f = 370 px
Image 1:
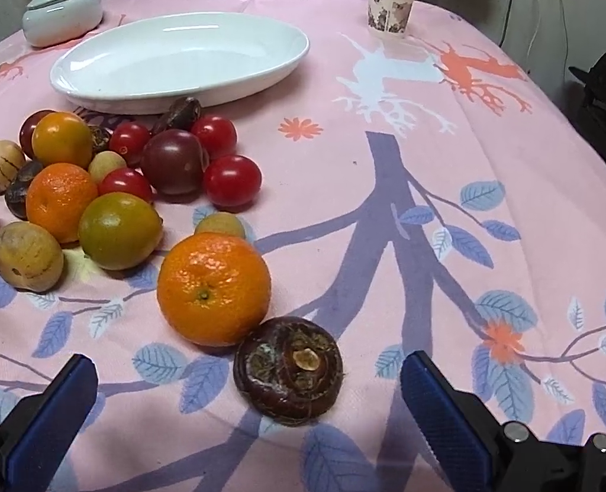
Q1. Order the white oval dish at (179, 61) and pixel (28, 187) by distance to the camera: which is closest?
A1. Pixel (28, 187)

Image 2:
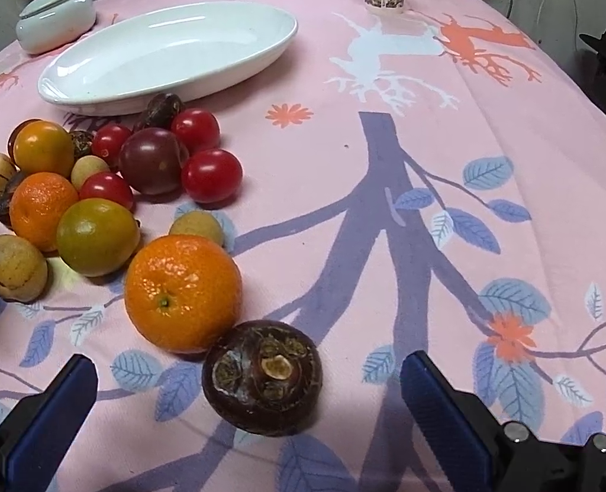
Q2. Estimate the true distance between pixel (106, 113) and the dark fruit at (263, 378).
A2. 22.6 cm

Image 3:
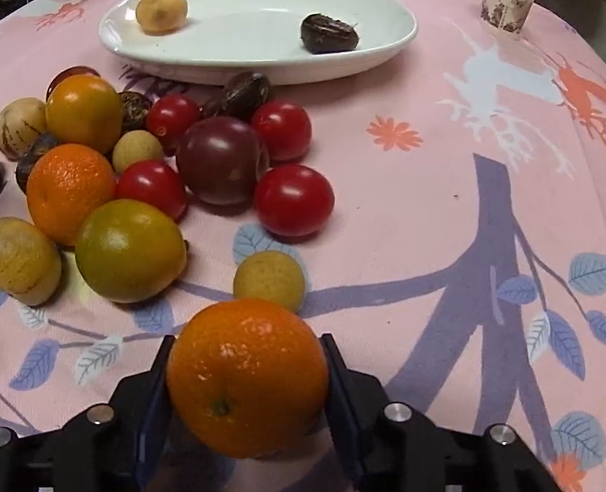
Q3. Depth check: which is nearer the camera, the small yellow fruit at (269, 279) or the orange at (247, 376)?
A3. The orange

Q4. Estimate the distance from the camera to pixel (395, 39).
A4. 24.5 cm

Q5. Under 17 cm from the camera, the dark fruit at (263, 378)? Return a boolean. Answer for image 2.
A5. True

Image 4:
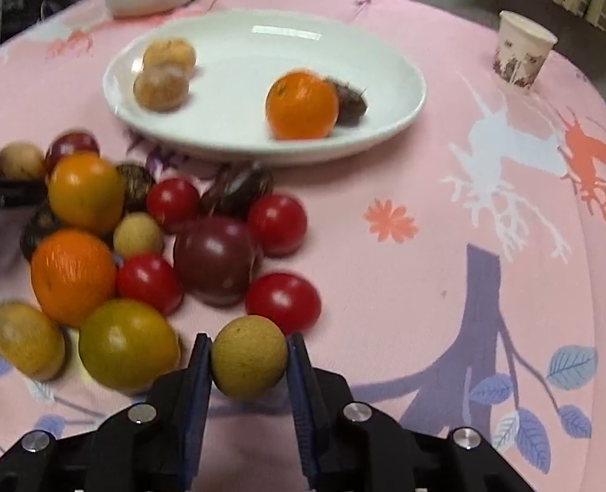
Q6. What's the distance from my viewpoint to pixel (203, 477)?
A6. 12.1 cm

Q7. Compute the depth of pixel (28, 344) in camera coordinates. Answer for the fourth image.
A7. 11.4 cm

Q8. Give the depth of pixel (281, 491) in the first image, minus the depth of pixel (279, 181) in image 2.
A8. -9.3 cm

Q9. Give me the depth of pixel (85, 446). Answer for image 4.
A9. 6.1 cm

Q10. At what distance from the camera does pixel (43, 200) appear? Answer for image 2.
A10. 15.4 cm

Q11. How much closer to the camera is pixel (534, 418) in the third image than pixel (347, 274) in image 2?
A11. 5.3 cm

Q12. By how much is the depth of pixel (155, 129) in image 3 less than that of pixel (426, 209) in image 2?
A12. 2.8 cm

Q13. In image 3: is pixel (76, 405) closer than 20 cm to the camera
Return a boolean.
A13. True

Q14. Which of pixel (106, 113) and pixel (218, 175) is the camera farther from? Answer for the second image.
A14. Pixel (106, 113)

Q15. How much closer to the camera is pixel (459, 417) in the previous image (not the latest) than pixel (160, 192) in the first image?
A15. 9.5 cm

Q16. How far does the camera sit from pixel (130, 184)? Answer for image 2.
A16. 18.5 cm

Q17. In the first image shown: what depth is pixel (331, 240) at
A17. 19.9 cm

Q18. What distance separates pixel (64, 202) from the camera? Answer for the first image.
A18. 15.9 cm

